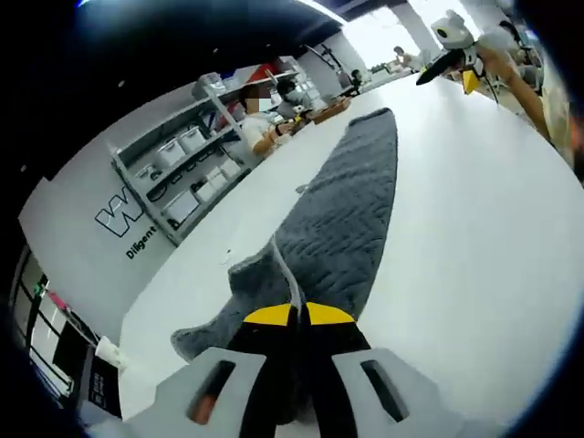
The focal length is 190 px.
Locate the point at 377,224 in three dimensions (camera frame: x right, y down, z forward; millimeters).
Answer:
(82, 6, 183)

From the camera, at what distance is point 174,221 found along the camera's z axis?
6.219 ft

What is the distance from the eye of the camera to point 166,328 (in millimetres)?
273

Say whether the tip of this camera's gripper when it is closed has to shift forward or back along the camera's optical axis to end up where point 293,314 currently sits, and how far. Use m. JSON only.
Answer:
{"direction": "back", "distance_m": 0.025}

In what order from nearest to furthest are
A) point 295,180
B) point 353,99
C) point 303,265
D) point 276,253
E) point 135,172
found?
point 303,265, point 276,253, point 295,180, point 353,99, point 135,172

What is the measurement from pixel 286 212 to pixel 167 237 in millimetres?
2392

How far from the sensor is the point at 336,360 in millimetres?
62

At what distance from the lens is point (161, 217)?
5.128 feet

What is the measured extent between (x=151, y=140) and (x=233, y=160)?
1.241 meters

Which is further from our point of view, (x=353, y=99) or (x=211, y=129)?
(x=211, y=129)

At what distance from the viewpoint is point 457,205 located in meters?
0.142

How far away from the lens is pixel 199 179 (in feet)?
8.226

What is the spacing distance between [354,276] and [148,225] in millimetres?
2594

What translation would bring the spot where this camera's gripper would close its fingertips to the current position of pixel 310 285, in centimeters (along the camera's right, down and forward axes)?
(1.6, 1.1, 4.6)

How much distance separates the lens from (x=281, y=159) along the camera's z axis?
2.829 ft

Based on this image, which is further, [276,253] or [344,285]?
[276,253]

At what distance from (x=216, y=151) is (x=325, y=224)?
302.0 cm

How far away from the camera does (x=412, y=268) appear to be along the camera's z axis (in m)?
0.134

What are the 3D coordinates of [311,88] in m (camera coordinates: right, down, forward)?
(0.383, -3.229, 3.996)

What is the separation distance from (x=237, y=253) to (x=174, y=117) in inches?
91.21

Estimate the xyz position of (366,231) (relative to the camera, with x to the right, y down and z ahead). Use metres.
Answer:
(0.070, 0.013, 0.185)

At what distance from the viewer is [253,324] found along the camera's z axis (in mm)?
86

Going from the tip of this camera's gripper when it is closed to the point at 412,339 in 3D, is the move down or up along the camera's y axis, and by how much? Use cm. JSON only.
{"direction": "down", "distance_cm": 3.0}

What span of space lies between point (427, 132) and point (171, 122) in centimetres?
255.9

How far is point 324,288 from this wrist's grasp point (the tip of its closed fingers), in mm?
43

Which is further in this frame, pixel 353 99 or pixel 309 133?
pixel 353 99

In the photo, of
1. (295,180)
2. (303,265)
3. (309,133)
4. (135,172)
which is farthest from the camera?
(135,172)
